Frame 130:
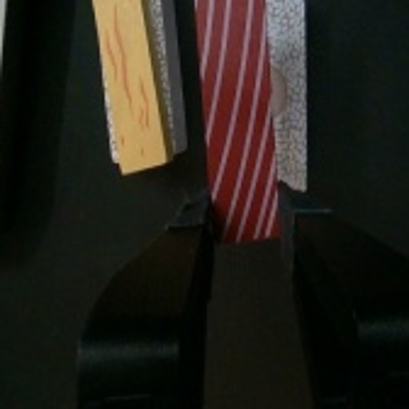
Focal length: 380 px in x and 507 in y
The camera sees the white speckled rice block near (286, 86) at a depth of 17 centimetres.
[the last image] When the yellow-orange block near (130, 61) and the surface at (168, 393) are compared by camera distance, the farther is the yellow-orange block near (130, 61).
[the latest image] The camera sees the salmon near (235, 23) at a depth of 13 centimetres.
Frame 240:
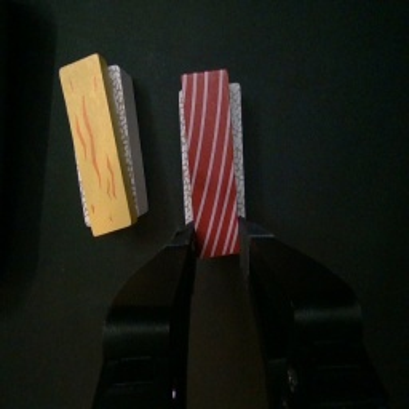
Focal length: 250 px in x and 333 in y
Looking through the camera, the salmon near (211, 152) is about 13 centimetres away.
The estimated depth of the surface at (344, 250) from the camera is 16 centimetres.
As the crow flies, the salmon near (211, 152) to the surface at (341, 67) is 9 centimetres.
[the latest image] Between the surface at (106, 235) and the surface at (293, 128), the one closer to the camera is the surface at (293, 128).
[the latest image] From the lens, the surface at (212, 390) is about 18 centimetres away.
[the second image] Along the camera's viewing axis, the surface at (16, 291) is 19 centimetres out.
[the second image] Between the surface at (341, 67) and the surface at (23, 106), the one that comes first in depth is the surface at (341, 67).
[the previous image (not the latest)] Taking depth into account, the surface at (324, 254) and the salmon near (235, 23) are 7 centimetres apart.
